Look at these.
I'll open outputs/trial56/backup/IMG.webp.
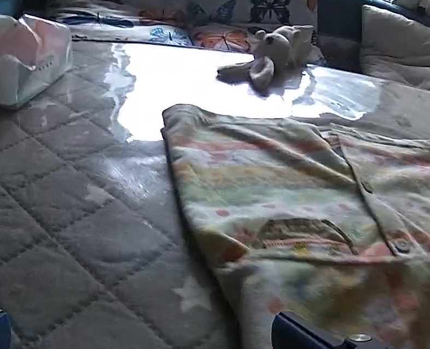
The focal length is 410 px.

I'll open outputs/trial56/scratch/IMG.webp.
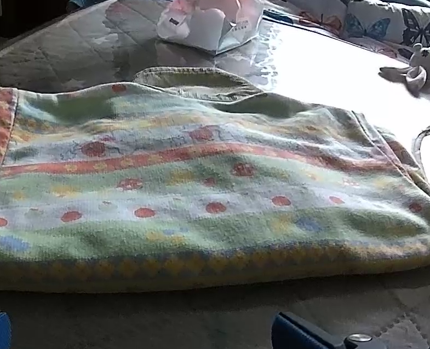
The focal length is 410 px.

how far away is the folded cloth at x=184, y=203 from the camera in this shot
Around 19.9 cm
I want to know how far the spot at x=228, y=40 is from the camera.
Around 45.1 cm
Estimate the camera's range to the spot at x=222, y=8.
Around 44.3 cm
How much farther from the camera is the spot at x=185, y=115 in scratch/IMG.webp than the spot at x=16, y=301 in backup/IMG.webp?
8.4 cm
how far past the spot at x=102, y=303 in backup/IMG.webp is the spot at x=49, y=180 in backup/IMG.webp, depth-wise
Around 7.5 cm
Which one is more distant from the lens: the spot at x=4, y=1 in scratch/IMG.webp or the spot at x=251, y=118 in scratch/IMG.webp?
The spot at x=4, y=1 in scratch/IMG.webp
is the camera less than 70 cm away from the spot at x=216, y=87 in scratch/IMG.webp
Yes
